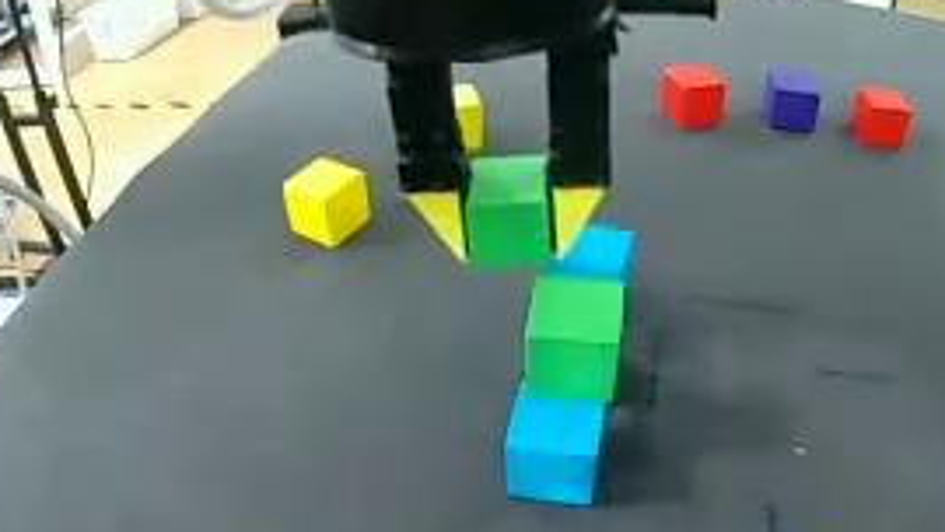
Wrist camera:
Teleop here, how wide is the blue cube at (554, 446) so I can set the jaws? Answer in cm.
3.0 cm

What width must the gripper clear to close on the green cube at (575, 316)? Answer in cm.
2.9 cm

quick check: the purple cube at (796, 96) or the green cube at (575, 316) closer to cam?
the green cube

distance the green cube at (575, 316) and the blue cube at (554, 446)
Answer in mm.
42 mm

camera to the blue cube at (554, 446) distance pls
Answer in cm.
23.6 cm

